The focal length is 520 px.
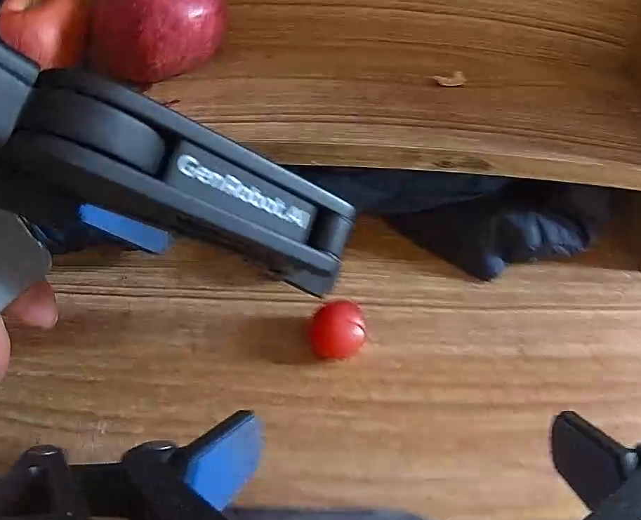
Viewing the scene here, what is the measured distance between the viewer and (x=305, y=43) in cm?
27.5

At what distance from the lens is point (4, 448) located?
0.614 feet

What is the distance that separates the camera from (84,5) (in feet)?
0.807

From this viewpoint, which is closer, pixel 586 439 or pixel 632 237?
pixel 586 439

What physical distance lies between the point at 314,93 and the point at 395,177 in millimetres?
56

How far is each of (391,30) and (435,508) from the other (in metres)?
0.242

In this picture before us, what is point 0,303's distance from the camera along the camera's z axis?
0.433ft

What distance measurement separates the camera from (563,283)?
0.801ft

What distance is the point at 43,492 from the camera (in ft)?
0.255

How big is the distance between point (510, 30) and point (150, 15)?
0.630 feet

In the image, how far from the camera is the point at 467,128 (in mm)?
219

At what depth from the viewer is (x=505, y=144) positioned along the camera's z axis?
0.696 ft

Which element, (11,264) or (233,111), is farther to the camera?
(233,111)

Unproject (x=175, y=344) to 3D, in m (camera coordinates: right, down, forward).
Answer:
(-0.065, 0.036, 0.225)

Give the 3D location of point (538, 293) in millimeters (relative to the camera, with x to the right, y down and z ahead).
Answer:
(106, 16, 240)

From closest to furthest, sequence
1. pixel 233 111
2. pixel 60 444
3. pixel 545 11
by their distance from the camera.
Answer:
pixel 60 444 < pixel 233 111 < pixel 545 11

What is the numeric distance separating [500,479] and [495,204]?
12.7 centimetres

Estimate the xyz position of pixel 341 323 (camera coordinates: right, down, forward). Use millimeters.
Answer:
(8, 25, 211)

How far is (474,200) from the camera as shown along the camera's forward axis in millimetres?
244

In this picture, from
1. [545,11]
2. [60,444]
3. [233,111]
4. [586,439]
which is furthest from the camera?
[545,11]

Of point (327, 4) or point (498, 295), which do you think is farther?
point (327, 4)

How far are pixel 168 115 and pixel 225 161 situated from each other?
0.016 m

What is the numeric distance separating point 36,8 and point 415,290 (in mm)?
245
